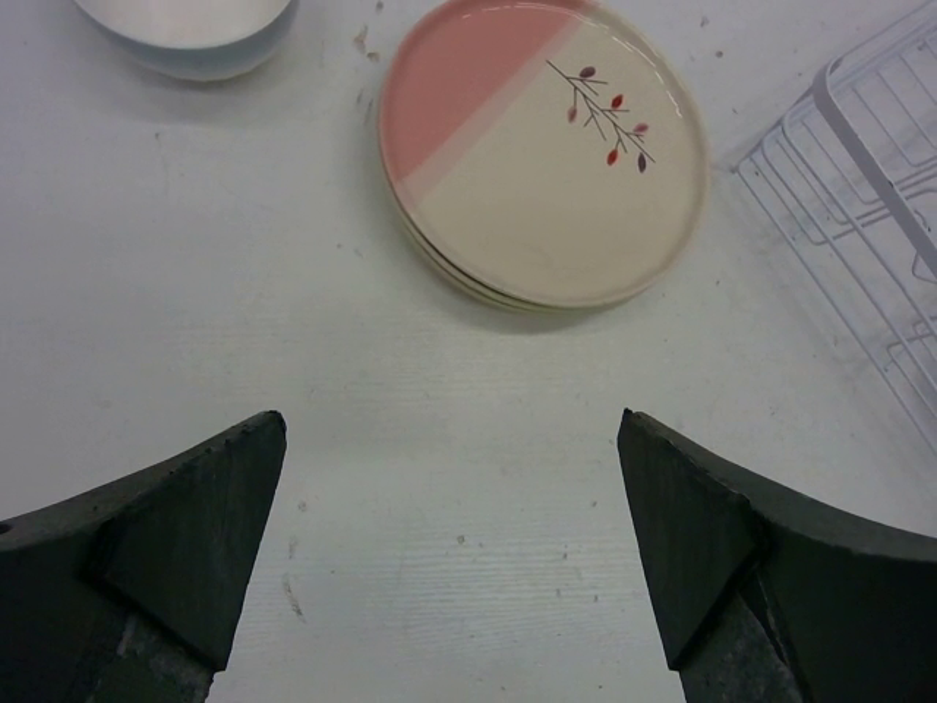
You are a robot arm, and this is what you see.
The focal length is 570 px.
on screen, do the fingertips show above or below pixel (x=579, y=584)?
above
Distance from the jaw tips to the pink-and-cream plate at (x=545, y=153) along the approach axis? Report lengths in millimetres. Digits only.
237
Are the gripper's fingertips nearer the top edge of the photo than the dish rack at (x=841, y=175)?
no
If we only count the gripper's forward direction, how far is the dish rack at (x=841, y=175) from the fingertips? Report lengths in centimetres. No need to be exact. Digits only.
31
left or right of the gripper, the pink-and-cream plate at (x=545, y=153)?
right
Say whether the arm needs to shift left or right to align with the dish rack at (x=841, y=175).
right
